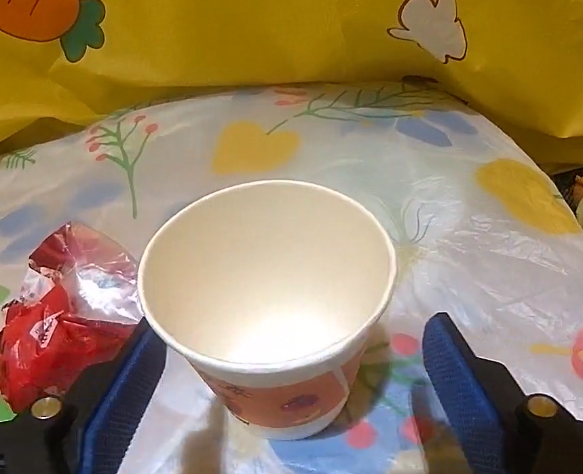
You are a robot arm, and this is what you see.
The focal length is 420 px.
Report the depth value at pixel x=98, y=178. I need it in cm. 28.4
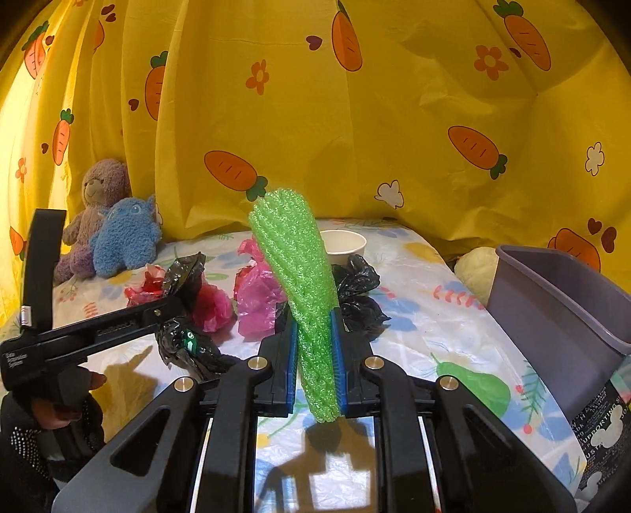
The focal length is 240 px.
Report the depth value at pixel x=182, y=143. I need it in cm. 40.3
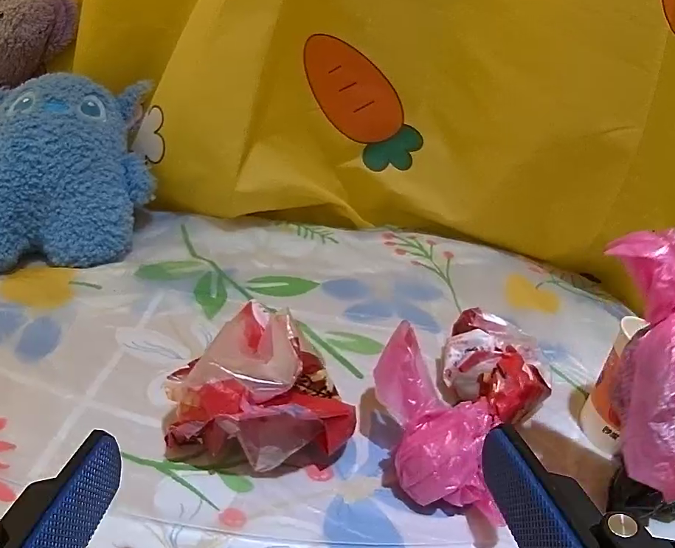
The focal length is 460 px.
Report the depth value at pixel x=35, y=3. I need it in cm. 33.1
